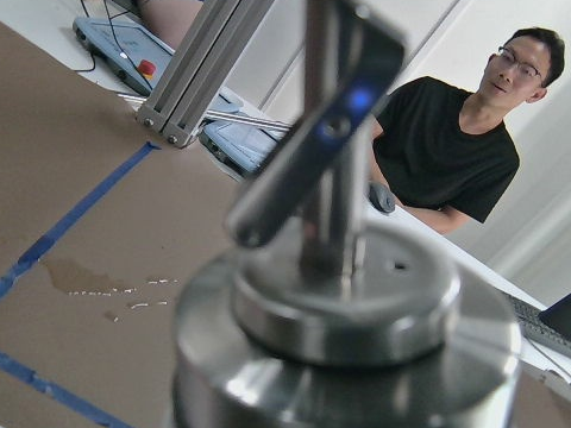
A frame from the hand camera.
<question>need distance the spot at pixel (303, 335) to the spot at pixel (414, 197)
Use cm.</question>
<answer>173 cm</answer>
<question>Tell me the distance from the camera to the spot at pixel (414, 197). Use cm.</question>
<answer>180 cm</answer>
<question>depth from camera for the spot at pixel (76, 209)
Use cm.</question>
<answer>45 cm</answer>
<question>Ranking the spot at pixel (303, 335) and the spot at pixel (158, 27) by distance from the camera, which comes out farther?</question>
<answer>the spot at pixel (158, 27)</answer>
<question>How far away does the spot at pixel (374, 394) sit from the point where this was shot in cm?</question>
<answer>12 cm</answer>
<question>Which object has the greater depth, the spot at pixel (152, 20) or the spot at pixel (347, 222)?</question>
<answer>the spot at pixel (152, 20)</answer>
